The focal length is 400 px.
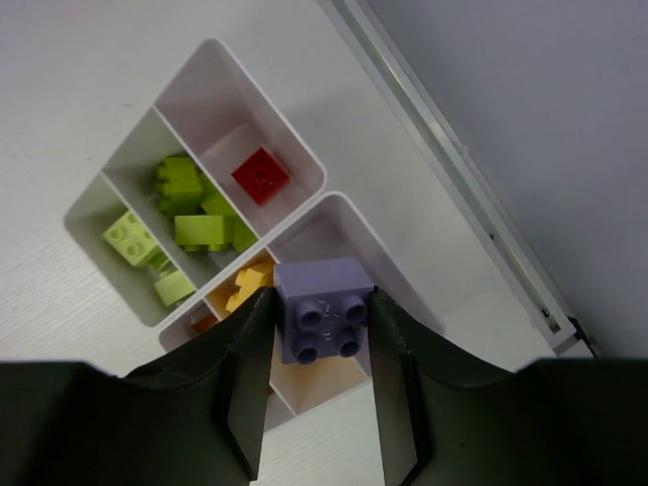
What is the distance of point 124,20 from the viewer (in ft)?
1.042

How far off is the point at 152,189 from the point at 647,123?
298mm

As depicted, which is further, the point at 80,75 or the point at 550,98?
the point at 80,75

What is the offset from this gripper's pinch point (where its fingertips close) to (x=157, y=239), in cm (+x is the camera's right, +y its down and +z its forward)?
(-9.5, -2.2, 8.3)

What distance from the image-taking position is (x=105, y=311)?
1.045ft

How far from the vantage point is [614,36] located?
193mm

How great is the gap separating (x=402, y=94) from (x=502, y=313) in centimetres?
20.6

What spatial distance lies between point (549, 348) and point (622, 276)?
8.3 centimetres

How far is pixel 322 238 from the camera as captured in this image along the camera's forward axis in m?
0.318

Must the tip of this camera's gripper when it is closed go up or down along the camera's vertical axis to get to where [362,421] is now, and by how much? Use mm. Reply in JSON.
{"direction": "down", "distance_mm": 129}

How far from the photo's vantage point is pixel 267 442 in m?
0.326

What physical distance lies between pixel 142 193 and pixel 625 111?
0.288 metres

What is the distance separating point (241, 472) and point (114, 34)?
34.9 centimetres

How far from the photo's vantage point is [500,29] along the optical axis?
0.249 m

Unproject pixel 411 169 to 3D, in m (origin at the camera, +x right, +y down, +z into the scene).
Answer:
(0.076, -0.060, 0.331)

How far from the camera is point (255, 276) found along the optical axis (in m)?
0.228

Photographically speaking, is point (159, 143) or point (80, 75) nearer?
point (159, 143)

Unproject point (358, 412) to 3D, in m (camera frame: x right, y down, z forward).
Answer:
(0.032, 0.142, 0.329)

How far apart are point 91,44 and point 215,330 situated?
0.322 meters

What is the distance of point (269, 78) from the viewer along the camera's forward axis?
324 millimetres

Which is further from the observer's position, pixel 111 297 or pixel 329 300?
pixel 111 297

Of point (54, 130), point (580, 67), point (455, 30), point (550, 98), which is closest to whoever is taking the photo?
point (580, 67)

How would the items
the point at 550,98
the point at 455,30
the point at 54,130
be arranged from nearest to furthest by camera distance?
the point at 550,98 → the point at 455,30 → the point at 54,130

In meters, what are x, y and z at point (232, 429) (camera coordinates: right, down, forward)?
(-0.018, 0.038, 0.081)

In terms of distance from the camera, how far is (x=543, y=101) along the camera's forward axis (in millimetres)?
255

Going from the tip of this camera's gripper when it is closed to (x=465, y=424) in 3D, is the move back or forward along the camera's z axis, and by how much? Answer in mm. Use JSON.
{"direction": "back", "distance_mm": 100}

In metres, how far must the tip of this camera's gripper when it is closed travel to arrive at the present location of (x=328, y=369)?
0.117
